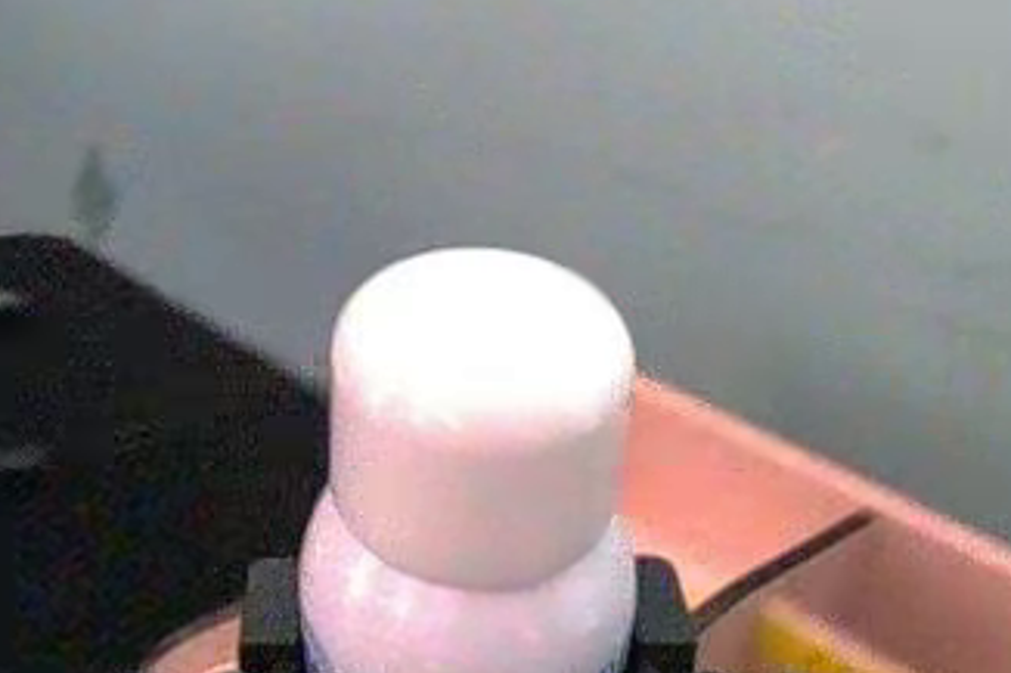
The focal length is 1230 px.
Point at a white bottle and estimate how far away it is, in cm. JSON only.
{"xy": [463, 550], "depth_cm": 12.5}
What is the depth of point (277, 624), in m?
0.14
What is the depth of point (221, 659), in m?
0.35
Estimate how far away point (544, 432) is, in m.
0.12
